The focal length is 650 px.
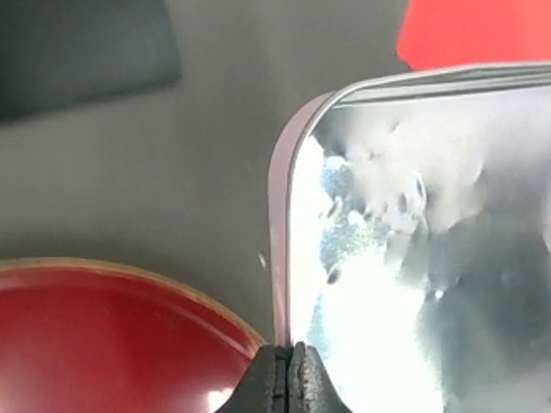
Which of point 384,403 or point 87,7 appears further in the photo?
point 87,7

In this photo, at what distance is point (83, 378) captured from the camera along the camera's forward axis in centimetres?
31.2

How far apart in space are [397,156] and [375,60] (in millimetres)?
247

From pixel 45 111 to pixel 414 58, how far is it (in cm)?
22.3

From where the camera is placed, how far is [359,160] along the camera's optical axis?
158 mm

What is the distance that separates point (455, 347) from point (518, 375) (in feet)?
0.107

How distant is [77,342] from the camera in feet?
1.021

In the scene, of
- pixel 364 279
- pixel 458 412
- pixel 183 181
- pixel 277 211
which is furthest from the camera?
pixel 183 181

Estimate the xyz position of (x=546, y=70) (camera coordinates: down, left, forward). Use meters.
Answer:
(-0.038, -0.076, 0.184)

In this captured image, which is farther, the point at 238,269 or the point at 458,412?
the point at 238,269

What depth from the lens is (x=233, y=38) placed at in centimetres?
35.7

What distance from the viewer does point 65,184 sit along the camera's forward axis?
31.5 cm

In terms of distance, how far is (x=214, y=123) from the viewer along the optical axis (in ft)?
1.153

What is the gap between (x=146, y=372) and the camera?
32.6cm

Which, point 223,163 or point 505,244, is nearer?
point 505,244

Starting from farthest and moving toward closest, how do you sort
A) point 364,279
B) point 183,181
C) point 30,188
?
point 183,181 > point 30,188 > point 364,279

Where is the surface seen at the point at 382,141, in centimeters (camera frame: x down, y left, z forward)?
(-1.6, -2.6, 16.2)

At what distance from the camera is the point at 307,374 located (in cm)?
12.1

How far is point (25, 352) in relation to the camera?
300mm

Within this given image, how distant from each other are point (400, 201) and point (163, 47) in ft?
0.666

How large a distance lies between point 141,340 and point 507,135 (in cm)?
21.1

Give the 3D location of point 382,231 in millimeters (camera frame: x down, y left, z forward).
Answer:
(7, -28, 167)

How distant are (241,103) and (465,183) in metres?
0.196
